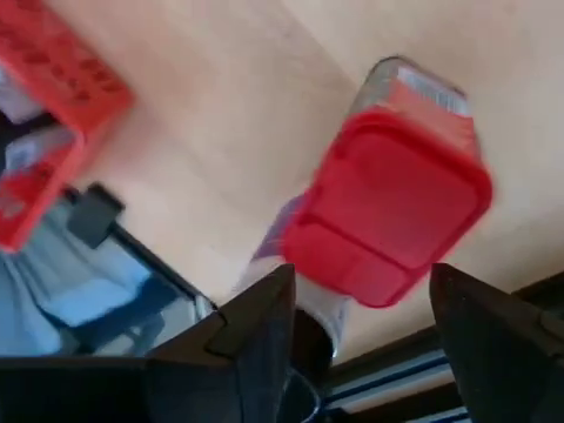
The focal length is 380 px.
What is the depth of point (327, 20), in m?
0.16
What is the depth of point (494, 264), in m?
0.21
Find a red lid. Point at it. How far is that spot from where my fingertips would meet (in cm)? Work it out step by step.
Where the fingertips would meet: at (362, 278), depth ≈ 10.9 cm
Red lid: at (393, 200), depth ≈ 10.9 cm
Ahead = object depth - fingertip depth = 10.9 - 10.9 = 0.0 cm
Right of the fingertips ≈ 0.9 cm
Down from the fingertips ≈ -2.2 cm
Distance = sqrt(ahead^2 + right^2 + down^2) = sqrt(0.0^2 + 0.9^2 + (-2.2)^2) = 2.4 cm
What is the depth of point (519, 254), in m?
0.20
